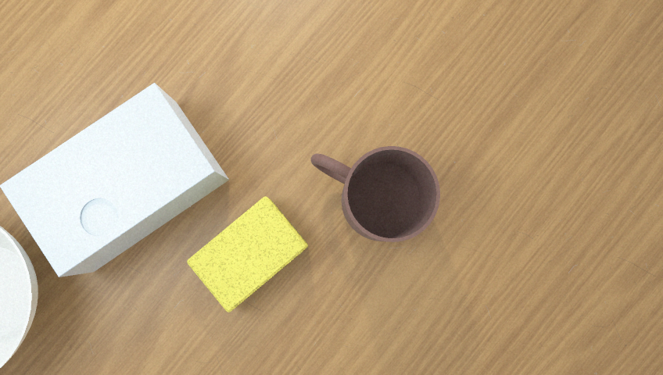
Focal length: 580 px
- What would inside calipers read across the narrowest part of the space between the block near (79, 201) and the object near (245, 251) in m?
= 0.04
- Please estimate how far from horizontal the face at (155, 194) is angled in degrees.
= 0
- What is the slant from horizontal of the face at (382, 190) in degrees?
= 0
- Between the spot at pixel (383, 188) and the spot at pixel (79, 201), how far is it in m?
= 0.27
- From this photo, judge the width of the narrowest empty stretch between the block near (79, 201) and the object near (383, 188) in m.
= 0.08
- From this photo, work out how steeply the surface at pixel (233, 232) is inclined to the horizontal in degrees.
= 0
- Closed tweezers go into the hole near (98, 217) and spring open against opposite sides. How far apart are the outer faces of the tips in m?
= 0.03
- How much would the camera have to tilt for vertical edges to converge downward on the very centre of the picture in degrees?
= 5
